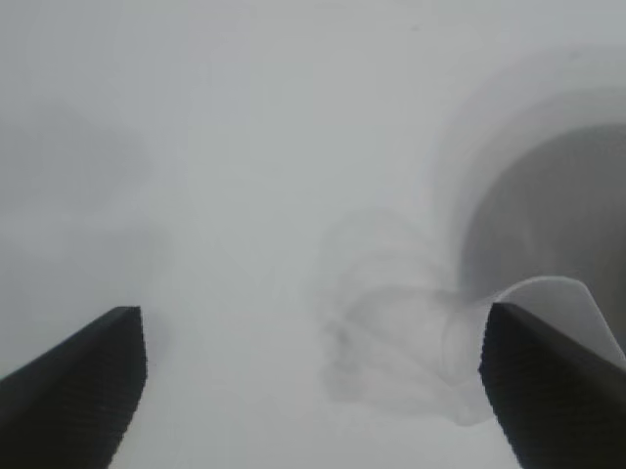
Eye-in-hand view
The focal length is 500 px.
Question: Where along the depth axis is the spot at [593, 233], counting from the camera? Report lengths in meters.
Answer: 0.312

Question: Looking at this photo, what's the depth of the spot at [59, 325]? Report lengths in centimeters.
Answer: 29.6

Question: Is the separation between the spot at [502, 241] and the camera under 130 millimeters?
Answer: Nope.

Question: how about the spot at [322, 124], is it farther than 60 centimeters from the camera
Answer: Nope.

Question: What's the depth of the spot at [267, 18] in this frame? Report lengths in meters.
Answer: 0.346

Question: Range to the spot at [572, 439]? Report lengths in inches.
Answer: 3.4

